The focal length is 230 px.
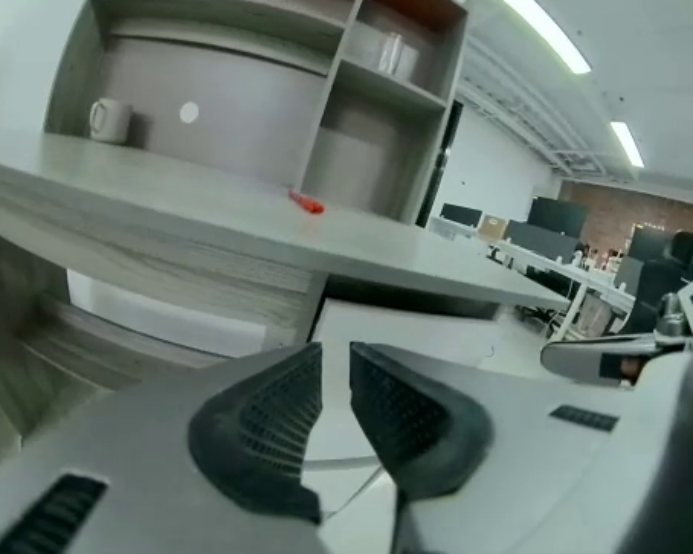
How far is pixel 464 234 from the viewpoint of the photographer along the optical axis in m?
2.811

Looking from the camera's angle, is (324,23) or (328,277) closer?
(328,277)

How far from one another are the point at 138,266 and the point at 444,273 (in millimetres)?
219

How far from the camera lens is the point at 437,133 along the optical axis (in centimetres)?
40.9

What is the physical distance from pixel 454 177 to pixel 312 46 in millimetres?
3598

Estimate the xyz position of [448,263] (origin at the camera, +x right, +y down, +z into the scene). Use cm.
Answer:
(9.1, -1.0, 19.9)

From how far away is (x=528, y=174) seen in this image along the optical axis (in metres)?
3.493

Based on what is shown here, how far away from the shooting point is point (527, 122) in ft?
8.804

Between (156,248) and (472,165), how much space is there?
4.197 m

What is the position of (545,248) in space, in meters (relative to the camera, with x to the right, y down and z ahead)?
(1.857, -0.193, 1.775)

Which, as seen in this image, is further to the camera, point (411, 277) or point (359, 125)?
point (359, 125)

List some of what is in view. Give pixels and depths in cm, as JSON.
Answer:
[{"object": "red marker", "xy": [304, 203], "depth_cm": 23.3}]

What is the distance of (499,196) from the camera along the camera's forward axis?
3.560m

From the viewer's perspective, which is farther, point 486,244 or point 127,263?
point 486,244

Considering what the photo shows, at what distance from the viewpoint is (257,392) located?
0.240 feet

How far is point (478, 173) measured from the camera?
330.6 centimetres

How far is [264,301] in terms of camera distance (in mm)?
168

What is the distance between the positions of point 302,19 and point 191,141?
35.9 cm
